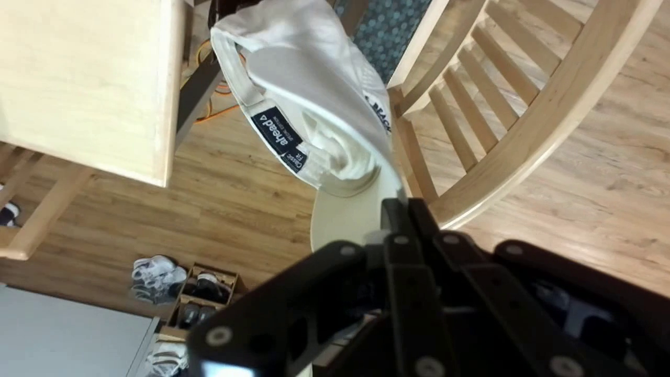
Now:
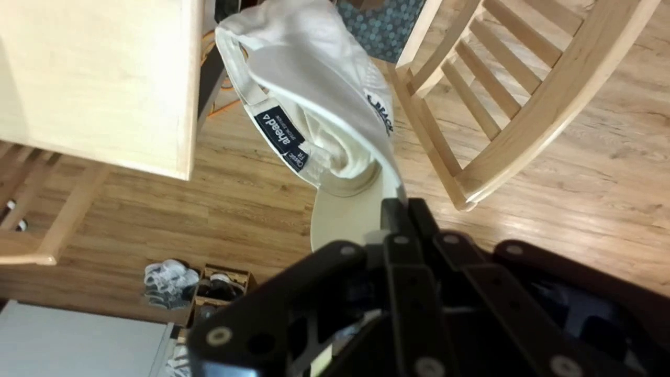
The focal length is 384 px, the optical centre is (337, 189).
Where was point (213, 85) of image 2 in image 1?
[203, 92]
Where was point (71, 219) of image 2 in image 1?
[47, 217]
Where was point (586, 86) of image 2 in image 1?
[557, 130]
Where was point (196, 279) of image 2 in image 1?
[183, 277]
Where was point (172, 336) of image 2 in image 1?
[156, 331]
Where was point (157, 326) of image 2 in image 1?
[142, 319]
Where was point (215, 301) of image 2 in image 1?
[200, 301]
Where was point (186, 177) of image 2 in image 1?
[163, 183]
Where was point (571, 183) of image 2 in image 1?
[566, 211]
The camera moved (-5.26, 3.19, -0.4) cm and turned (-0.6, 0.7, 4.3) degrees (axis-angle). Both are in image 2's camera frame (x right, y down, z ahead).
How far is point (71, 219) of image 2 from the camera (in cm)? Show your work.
In image 1: (47, 217)
Lens distortion: small
With the camera's turn undone = (47, 217) rotated by (0.6, -0.7, -4.3) degrees = (43, 235)
Shift in x = 43 - 71 = -28 px
Pixels from centre = 43 - 337 = -294 px
Depth = (focal length * move right - pixels from centre * move ahead) / shift = (384 * (-5.26) - (-294) * (-0.4)) / (-28) = (-2019.84 - 117.6) / (-28) = -2137.44 / (-28) = 76.3 cm
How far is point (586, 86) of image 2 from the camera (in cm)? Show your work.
In image 1: (557, 130)
Lens distortion: small
With the camera's turn undone = (557, 130) rotated by (0.6, -0.7, -4.3) degrees = (546, 110)
Shift in x = 546 - 586 = -40 px
Pixels from centre = 546 - 337 = 209 px
Depth = (focal length * move right - pixels from centre * move ahead) / shift = (384 * (-5.26) - 209 * (-0.4)) / (-40) = (-2019.84 - (-83.6)) / (-40) = -1936.24 / (-40) = 48.4 cm
